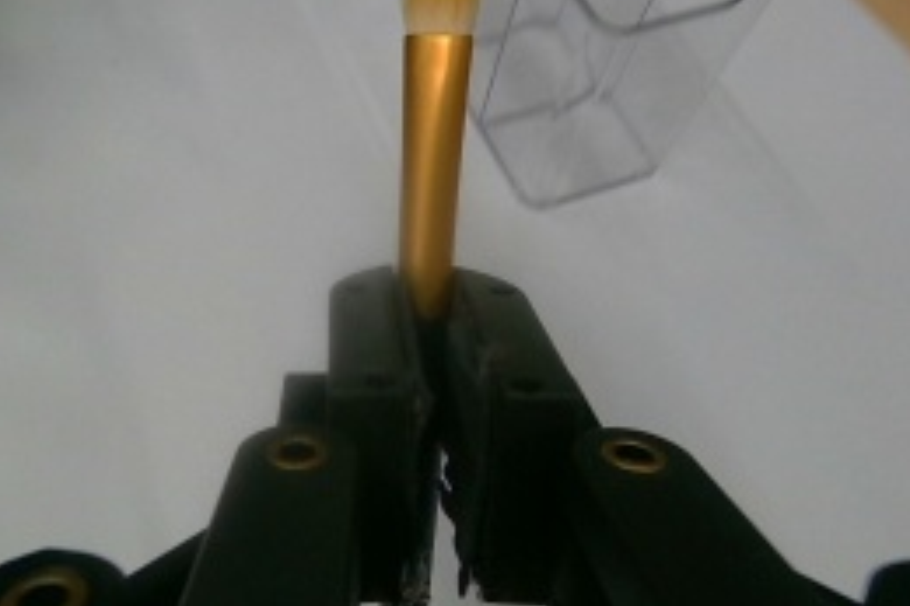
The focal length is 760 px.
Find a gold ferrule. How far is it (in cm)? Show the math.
Position in the image: (435, 54)
Edges: (422, 317), (439, 37)
Span in pixels = sqrt((439 - 422)^2 + (317 - 37)^2) = 281 px
Actual span: about 3.2 cm
Distance from the camera = focal length * actual span / span in pixels = 760 * 3.2 / 281 = 8.7 cm
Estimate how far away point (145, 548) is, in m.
0.22
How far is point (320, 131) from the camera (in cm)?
29.4
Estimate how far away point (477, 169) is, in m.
0.29
